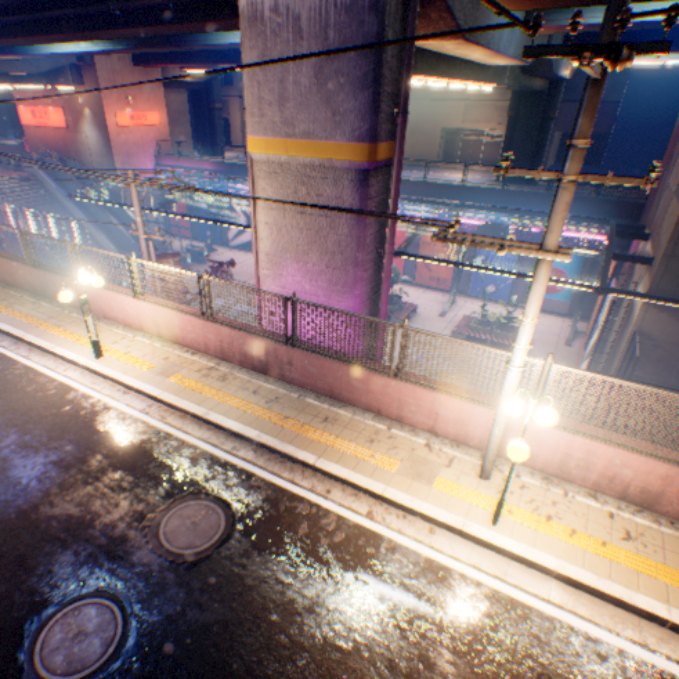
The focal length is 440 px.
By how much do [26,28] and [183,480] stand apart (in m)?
20.5

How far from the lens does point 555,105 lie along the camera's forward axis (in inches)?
1310

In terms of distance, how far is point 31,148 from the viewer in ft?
136

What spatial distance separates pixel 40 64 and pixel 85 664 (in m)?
38.7

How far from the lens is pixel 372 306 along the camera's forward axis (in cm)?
1141

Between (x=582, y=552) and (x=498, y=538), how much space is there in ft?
4.00

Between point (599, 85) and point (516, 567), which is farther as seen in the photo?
point (516, 567)

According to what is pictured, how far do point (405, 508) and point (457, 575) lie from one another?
1288 millimetres

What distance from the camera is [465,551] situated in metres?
6.91

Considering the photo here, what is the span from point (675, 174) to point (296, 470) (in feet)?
61.6

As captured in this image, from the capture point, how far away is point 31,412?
938 centimetres

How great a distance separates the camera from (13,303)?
13.9 meters

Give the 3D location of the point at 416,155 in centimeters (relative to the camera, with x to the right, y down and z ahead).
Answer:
(821, -1987, 4982)

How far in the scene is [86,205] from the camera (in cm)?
3699

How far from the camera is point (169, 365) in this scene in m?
11.0

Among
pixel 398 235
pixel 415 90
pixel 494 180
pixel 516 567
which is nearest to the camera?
pixel 516 567

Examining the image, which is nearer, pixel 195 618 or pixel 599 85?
pixel 599 85

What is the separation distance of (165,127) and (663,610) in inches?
1812

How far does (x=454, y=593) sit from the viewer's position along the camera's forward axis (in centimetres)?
628

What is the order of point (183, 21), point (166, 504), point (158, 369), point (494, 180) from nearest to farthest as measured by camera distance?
point (166, 504)
point (158, 369)
point (183, 21)
point (494, 180)

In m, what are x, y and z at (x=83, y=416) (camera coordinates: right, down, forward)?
(-5.65, 1.72, 9.34)

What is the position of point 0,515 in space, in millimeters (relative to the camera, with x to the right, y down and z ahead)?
(-5715, 2961, 6972)
